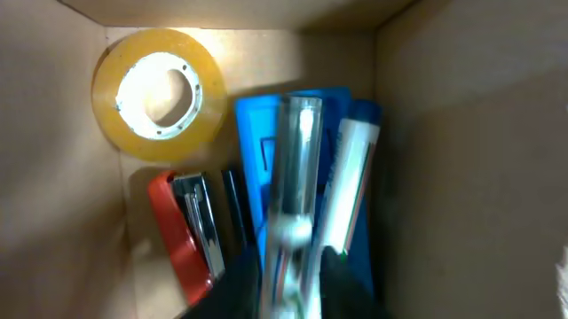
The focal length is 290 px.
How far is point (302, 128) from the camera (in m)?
0.085
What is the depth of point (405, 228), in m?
0.122
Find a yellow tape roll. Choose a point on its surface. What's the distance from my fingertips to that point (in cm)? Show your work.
Where the fingertips would meet: pixel (283, 261), depth ≈ 9.5 cm
Yellow tape roll: pixel (158, 50), depth ≈ 12.0 cm
Forward = object depth - fingertip depth = 12.0 - 9.5 = 2.5 cm
Right of the fingertips ≈ -5.3 cm
Down from the fingertips ≈ -8.0 cm
Total distance = sqrt(forward^2 + right^2 + down^2) = sqrt(2.5^2 + (-5.3)^2 + (-8.0)^2) = 9.9 cm
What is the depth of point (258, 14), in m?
0.118
